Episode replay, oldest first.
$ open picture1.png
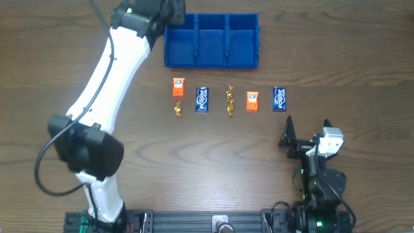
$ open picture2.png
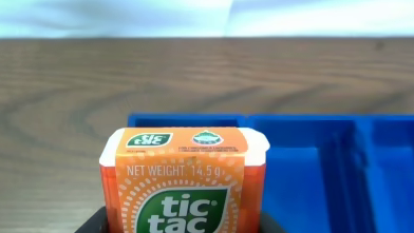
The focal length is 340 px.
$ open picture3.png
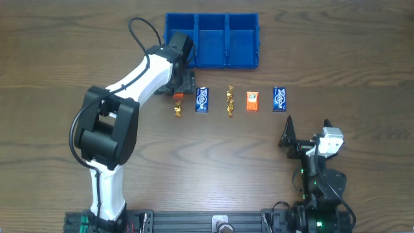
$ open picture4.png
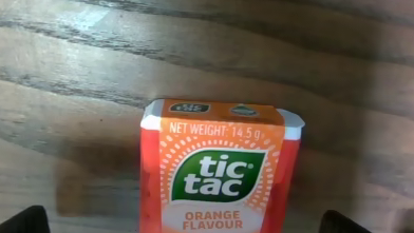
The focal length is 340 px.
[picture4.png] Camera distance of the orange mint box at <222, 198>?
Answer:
9 cm.
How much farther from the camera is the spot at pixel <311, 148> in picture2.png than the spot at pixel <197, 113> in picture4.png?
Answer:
29 cm.
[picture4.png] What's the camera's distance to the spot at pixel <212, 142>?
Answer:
8 cm.
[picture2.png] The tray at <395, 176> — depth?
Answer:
37 cm.
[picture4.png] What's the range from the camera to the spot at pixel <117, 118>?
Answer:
9 cm.
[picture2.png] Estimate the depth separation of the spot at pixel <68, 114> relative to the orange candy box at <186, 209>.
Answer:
28 cm.
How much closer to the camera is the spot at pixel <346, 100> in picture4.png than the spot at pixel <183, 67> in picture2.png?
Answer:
30 cm.
